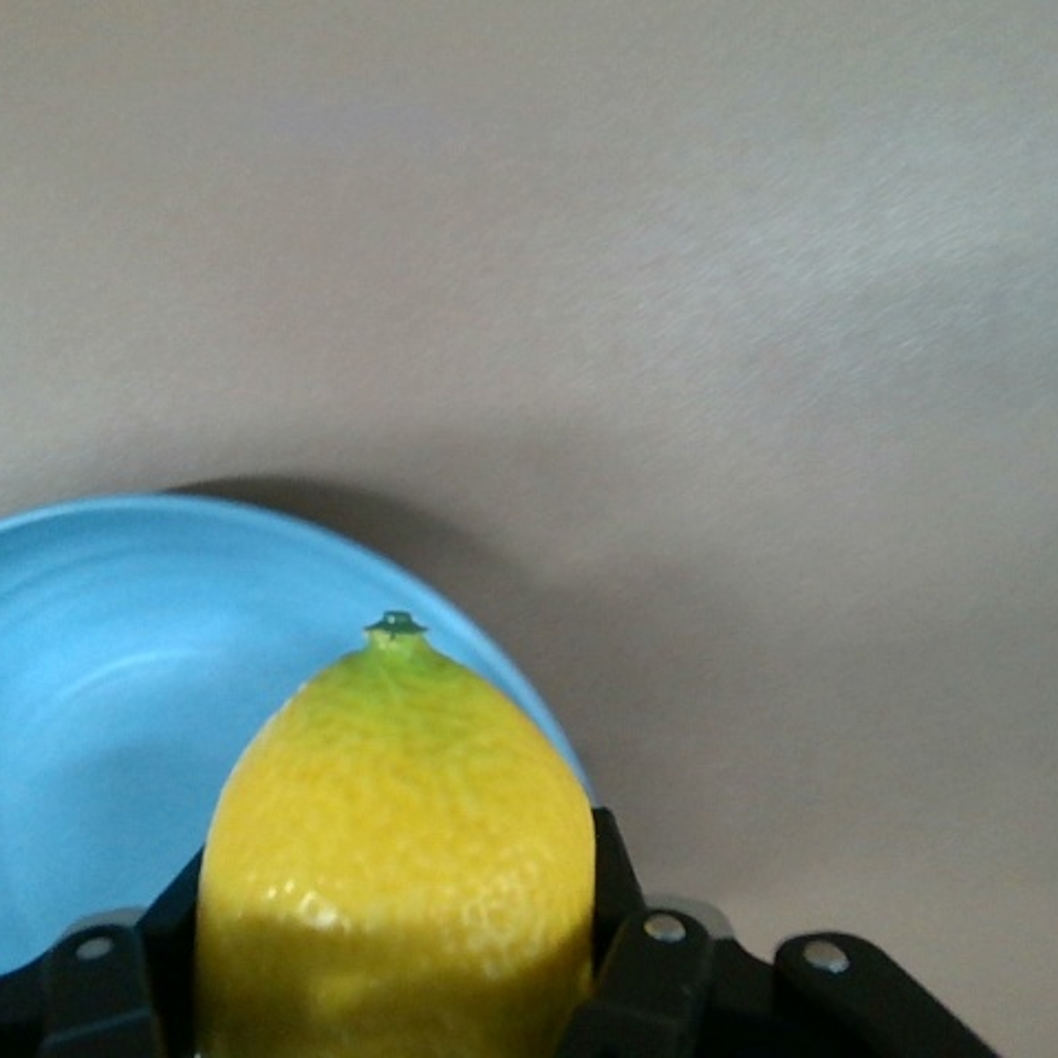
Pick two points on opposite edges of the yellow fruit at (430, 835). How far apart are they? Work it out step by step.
True span ≈ 5.3 cm
Endpoints: (210, 835), (591, 835)
Span in the image = 591 - 210 = 381 px
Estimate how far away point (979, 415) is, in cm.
18.8
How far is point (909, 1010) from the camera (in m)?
0.095
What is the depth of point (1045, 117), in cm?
17.7
